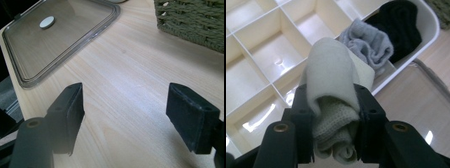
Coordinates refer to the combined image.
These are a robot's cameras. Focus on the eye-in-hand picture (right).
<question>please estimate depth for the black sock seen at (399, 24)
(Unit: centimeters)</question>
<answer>20.1 centimeters</answer>
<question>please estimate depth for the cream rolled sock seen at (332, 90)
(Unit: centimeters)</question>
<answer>8.2 centimeters</answer>
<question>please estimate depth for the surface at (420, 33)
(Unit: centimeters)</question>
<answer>21.1 centimeters</answer>
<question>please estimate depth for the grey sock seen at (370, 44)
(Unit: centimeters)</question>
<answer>18.9 centimeters</answer>
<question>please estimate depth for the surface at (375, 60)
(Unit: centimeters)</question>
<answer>17.9 centimeters</answer>
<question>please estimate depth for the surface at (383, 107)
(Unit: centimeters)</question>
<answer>24.7 centimeters</answer>
